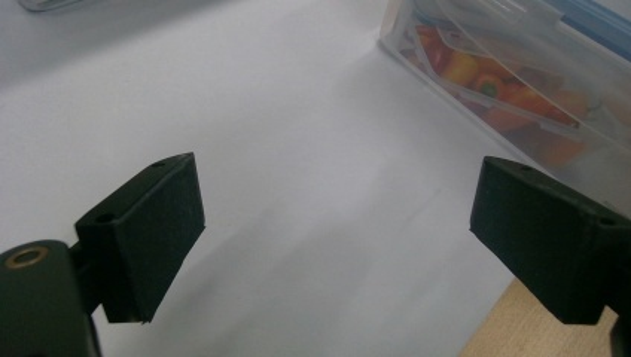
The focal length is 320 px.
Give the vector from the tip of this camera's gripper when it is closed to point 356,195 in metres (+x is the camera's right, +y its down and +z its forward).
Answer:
(0.008, 0.005, 0.029)

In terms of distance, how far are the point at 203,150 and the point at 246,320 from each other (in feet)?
0.24

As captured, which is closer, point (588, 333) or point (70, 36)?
point (588, 333)

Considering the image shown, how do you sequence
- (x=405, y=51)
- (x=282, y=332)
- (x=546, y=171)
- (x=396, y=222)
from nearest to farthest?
(x=282, y=332)
(x=396, y=222)
(x=546, y=171)
(x=405, y=51)

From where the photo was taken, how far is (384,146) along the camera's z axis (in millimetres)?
155

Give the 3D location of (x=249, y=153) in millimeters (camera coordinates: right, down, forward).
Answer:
(-30, -11, 144)

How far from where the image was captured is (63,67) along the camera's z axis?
0.517 feet

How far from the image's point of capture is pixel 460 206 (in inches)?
5.66

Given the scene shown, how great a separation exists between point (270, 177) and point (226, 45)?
0.286ft

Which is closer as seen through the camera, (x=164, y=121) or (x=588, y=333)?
(x=588, y=333)

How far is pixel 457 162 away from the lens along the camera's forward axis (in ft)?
0.51

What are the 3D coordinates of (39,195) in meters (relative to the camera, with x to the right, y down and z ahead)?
(-0.108, 0.007, 0.125)

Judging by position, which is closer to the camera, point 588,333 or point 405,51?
point 588,333

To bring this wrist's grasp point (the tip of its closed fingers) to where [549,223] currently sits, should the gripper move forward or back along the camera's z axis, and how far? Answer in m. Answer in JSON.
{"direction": "back", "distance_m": 0.036}

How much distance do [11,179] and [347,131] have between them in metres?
0.14

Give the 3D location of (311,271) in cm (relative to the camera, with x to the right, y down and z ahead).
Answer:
(-0.1, 3.5, 12.2)

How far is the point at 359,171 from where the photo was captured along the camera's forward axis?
147mm

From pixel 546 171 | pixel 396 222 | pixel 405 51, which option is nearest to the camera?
pixel 396 222

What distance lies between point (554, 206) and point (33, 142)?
0.19 m

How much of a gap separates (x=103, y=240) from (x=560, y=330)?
6.08 inches

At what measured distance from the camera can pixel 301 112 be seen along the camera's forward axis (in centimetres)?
16.0

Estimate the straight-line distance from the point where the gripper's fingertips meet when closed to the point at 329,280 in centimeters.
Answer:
3.8

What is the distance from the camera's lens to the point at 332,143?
0.501 feet

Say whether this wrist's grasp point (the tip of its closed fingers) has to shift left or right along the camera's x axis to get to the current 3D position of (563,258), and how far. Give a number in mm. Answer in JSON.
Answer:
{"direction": "right", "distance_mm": 45}

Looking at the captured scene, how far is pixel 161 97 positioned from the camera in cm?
15.5

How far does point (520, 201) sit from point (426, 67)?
11.9cm

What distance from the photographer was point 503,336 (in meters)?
0.12
